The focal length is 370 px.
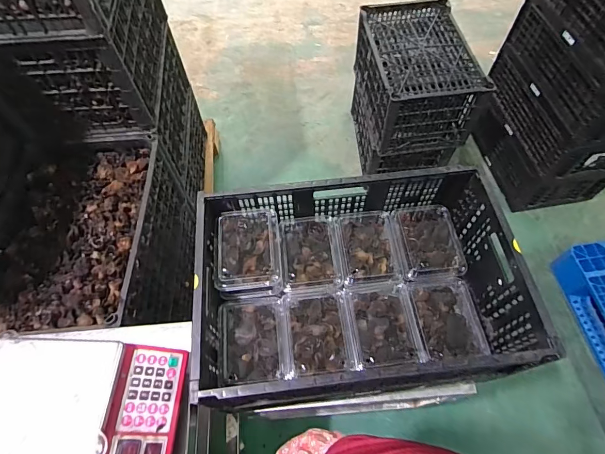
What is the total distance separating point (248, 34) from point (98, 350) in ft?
7.243

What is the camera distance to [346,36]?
2.242 metres

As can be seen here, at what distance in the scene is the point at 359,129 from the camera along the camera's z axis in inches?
70.53

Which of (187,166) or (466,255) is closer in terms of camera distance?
(466,255)

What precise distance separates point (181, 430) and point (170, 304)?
50.9cm

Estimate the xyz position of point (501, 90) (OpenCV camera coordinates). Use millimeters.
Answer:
(862, -591, 1599)

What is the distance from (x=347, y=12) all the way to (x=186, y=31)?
3.382ft

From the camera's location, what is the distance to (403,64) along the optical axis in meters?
1.321

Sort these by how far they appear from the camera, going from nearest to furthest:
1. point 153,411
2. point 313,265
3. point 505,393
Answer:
point 153,411
point 313,265
point 505,393

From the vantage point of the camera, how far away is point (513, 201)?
1.589 metres

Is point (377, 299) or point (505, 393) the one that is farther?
point (505, 393)

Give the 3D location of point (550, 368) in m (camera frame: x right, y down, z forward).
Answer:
(0.868, 0.496, 1.292)

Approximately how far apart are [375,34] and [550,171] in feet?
2.759

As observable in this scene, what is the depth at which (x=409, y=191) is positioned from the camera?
0.792m

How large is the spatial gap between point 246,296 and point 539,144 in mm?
1305

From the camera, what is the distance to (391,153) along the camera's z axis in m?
1.463

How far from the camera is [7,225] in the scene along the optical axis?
925 mm

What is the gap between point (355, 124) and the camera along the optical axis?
1857 millimetres

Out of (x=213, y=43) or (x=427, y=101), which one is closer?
(x=427, y=101)

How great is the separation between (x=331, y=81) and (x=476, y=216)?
145.1 centimetres

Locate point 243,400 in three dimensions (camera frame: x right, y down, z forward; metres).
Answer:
(-0.111, 0.328, 0.697)

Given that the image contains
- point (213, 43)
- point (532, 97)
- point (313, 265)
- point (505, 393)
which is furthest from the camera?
point (213, 43)

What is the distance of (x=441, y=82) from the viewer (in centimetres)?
127.1
